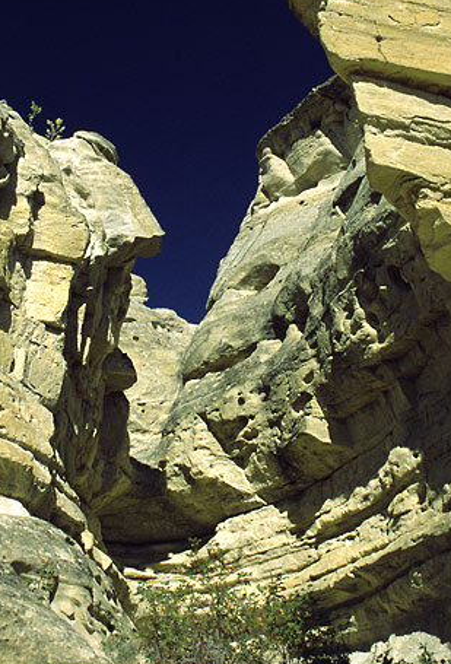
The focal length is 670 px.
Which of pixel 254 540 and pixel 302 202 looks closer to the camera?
pixel 254 540

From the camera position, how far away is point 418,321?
33.8 ft

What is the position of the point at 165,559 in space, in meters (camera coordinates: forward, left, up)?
(14.99, 1.32, -4.96)

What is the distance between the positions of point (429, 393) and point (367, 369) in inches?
46.5

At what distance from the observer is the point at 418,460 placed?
10410 millimetres

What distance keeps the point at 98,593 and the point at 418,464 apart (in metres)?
5.55

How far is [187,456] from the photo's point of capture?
1451 centimetres

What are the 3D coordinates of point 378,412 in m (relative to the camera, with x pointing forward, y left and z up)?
(11.79, -2.67, -1.38)

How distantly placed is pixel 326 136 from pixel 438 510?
54.0 ft

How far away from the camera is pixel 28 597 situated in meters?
4.32

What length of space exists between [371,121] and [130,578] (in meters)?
11.8

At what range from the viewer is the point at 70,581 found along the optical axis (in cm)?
630

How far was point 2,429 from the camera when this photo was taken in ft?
22.8

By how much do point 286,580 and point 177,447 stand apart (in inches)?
151

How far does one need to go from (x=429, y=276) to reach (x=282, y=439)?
465 cm

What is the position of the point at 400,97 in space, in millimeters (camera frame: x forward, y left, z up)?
(6323, -1695, 2277)

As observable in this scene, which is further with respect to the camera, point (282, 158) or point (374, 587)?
point (282, 158)

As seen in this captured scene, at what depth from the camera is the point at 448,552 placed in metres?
9.76

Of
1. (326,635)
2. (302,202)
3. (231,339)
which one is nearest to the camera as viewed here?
(326,635)

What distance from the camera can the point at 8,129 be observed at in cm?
884

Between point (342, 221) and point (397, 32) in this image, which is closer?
point (397, 32)

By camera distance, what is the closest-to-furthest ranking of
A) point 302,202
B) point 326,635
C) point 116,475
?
point 326,635, point 116,475, point 302,202

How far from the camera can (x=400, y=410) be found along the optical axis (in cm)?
1117
